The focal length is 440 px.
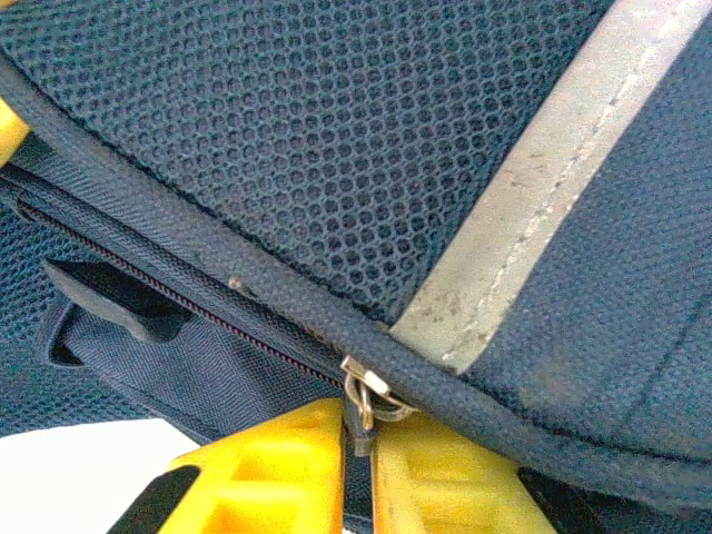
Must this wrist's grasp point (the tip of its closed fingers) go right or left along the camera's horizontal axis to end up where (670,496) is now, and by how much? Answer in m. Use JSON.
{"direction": "right", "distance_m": 0.041}

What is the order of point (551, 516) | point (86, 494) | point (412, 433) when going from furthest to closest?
point (86, 494)
point (412, 433)
point (551, 516)

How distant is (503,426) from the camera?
2.40 inches

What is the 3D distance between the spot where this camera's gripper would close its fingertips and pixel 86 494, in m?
0.167

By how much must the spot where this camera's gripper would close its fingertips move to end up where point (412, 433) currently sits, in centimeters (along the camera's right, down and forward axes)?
(0.9, -0.5, -1.9)

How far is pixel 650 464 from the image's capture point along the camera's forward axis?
59mm

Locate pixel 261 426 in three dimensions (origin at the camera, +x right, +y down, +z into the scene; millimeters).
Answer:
(-16, 29, 78)

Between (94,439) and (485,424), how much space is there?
0.646ft

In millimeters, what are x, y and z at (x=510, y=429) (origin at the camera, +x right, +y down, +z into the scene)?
(22, 23, 61)

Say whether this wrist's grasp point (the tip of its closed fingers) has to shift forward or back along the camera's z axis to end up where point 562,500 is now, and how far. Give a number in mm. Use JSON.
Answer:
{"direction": "back", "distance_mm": 37}

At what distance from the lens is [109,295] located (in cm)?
10.3

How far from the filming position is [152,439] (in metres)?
0.188

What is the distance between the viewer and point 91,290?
0.336 feet

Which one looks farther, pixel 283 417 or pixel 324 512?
pixel 283 417

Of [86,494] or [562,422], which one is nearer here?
[562,422]

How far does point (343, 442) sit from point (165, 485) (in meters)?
0.030

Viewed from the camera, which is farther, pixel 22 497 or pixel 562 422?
pixel 22 497

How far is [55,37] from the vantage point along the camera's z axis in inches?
2.74

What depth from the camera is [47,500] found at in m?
0.193

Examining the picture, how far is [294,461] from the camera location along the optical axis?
0.072 meters

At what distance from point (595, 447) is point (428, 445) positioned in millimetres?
25

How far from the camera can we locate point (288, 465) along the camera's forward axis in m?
0.072

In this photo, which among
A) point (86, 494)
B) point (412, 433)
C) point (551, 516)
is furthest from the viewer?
point (86, 494)

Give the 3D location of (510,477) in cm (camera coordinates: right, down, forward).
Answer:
(2.3, 3.0, 6.2)

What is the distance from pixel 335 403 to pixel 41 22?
0.272 ft
